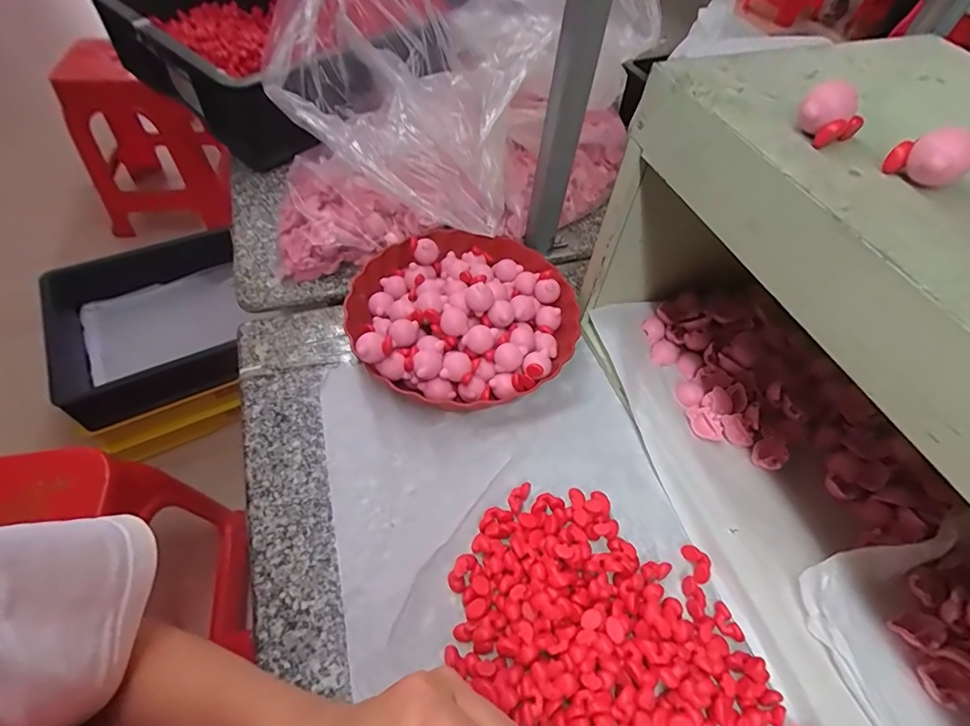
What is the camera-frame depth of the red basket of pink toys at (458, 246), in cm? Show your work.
Edge pixels: (344, 316), (580, 316)
True size across the view ≈ 26.1 cm
Size in pixels = 580 − 344 = 236 px
Focal length ≈ 480 px
Distance from the camera = focal length × true size / size in pixels = 480 × 26.1 / 236 = 53.1 cm
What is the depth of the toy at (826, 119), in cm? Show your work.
Edge pixels: (827, 81), (827, 145)
True size across the view ≈ 3.8 cm
Size in pixels = 145 − 81 = 64 px
Distance from the camera = focal length × true size / size in pixels = 480 × 3.8 / 64 = 28.5 cm
